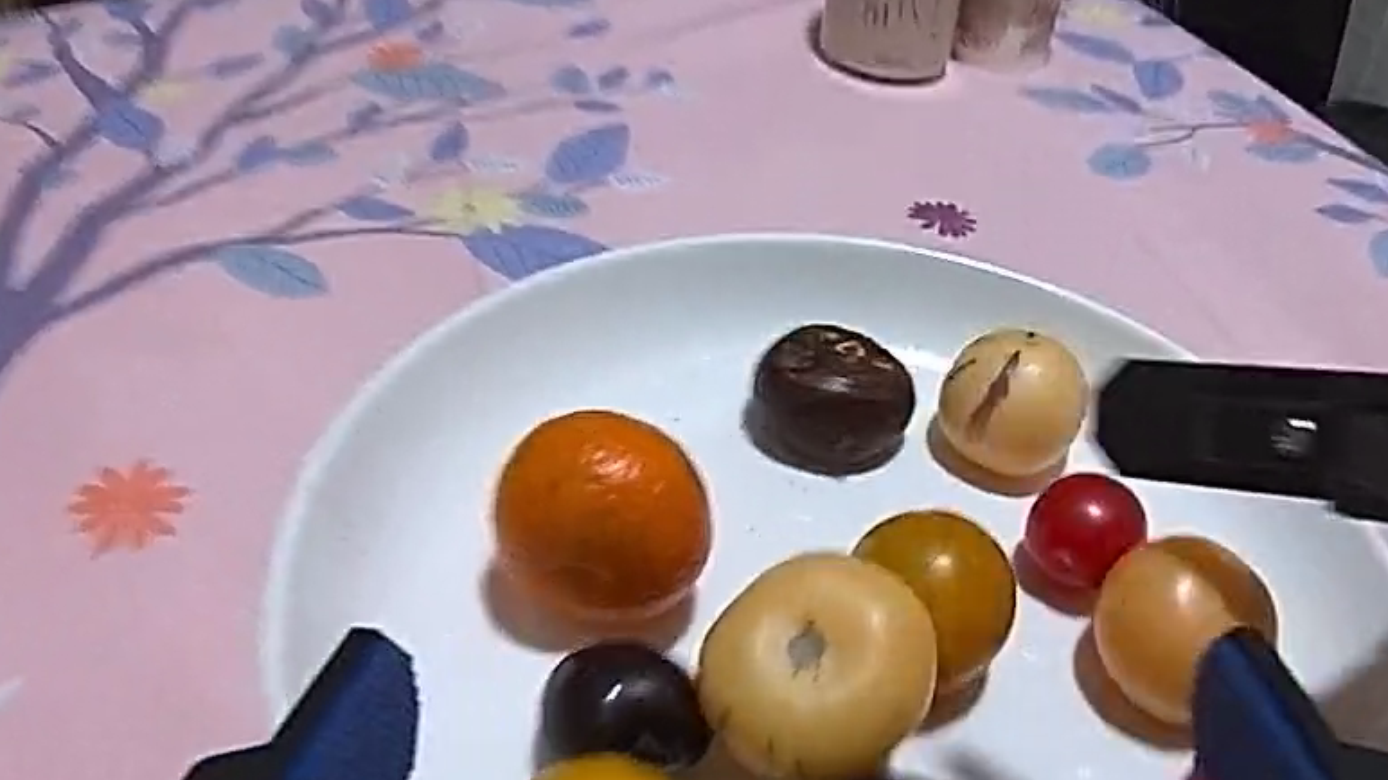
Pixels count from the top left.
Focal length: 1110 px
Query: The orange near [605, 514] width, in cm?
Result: Approximately 4 cm
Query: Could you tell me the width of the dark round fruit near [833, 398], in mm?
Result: Approximately 42 mm
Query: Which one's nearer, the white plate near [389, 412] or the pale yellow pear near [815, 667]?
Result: The pale yellow pear
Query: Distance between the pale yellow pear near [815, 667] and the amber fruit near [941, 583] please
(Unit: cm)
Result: Approximately 4 cm
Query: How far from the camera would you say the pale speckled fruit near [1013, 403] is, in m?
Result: Approximately 0.28 m
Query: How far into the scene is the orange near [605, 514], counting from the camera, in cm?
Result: Approximately 21 cm
